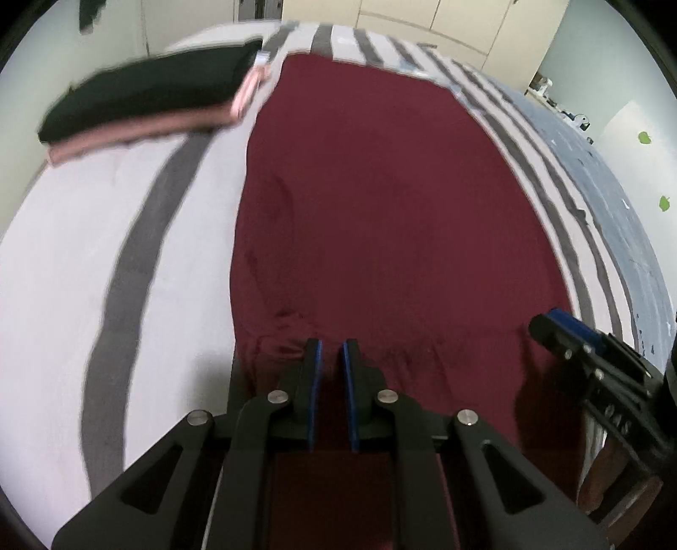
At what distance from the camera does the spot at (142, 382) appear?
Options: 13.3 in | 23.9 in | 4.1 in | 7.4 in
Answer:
4.1 in
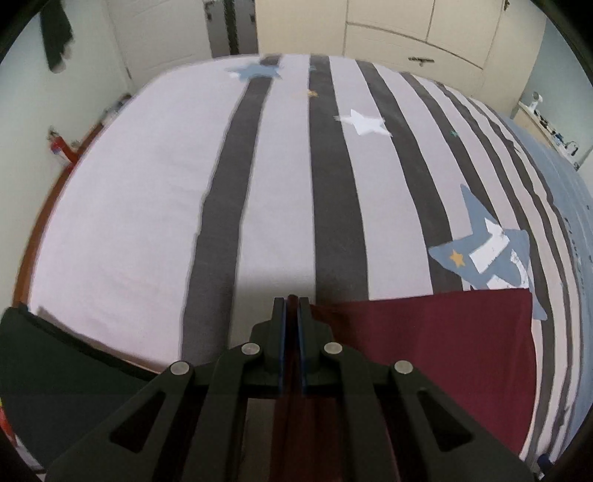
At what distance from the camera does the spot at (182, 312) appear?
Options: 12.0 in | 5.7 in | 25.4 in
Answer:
5.7 in
